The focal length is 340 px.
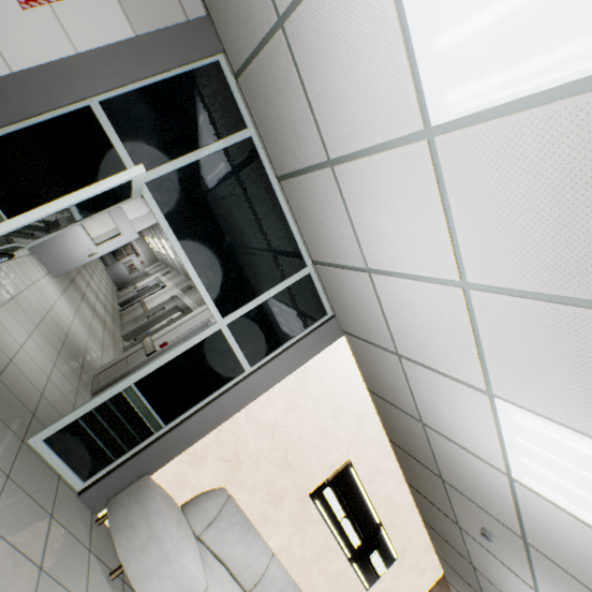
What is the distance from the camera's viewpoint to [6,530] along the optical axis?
2.22 meters

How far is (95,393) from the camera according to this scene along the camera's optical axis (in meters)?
5.36

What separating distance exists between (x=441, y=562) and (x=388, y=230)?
6.86 meters

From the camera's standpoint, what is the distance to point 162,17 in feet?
9.86

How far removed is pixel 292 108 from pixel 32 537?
3782 millimetres

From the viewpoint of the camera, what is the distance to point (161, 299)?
1432 cm

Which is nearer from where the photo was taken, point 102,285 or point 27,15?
point 27,15

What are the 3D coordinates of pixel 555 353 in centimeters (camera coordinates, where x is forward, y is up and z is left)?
(204, -34, -152)

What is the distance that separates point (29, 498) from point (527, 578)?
16.7ft

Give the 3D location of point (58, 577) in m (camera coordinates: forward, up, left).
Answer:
(2.38, -2.01, 1.70)

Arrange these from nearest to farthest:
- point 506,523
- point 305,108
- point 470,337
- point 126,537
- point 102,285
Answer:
point 470,337
point 305,108
point 126,537
point 506,523
point 102,285

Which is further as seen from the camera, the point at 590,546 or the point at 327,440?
the point at 327,440

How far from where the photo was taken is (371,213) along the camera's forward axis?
2.73 meters

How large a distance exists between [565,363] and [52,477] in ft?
13.5

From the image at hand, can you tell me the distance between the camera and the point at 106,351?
8.20 metres

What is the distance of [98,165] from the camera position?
117 inches

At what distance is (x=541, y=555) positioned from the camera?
10.9 ft

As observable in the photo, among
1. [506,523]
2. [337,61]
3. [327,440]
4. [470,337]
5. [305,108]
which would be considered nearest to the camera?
[337,61]

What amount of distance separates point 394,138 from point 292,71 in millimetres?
1052

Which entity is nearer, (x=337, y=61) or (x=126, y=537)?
(x=337, y=61)

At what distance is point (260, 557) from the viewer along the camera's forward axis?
414 cm

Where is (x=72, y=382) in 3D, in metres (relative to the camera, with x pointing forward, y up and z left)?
(4.90, -1.26, 3.25)

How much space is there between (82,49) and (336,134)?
2.17m
